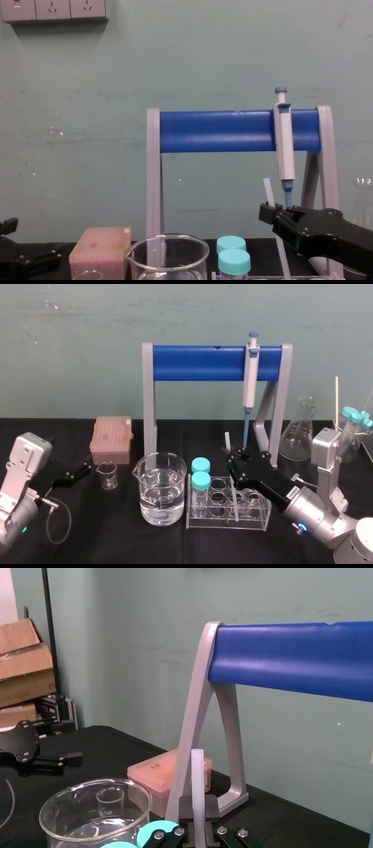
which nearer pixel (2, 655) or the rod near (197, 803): the rod near (197, 803)
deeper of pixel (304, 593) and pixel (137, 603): pixel (137, 603)
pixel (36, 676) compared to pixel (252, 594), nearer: pixel (252, 594)
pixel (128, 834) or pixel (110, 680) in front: pixel (128, 834)
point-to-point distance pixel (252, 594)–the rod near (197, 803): 692 mm
